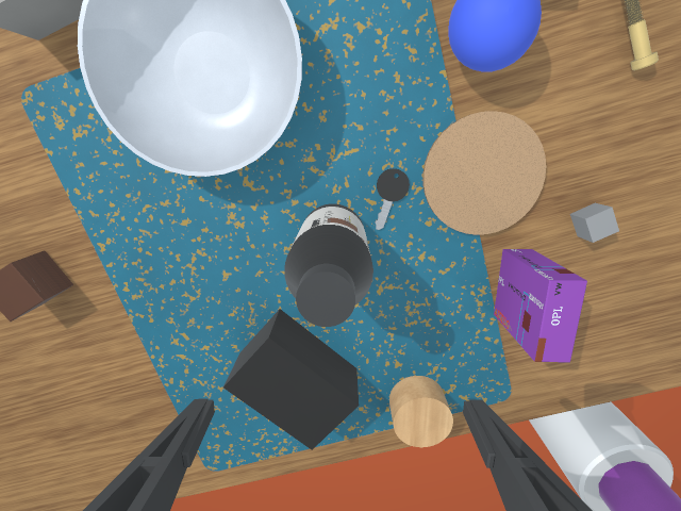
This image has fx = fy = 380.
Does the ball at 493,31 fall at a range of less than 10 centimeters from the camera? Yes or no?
No
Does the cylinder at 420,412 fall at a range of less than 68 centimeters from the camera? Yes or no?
Yes
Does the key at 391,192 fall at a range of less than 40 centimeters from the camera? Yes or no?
Yes
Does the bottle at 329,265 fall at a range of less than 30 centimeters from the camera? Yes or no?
Yes
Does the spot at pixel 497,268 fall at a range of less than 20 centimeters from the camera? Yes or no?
No
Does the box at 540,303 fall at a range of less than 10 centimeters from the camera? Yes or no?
No
